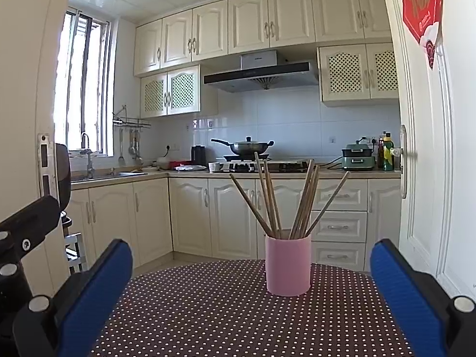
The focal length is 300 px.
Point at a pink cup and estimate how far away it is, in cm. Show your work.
Location: (288, 258)
Edges: (265, 266), (310, 266)
Apparent size = 310 − 265 = 45 px
Actual size ≈ 7.6 cm
Depth = focal length × actual size ÷ apparent size = 300 × 7.6 ÷ 45 = 50.7 cm
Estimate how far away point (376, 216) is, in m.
1.793
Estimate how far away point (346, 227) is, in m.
1.877
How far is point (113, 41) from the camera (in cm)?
253.3
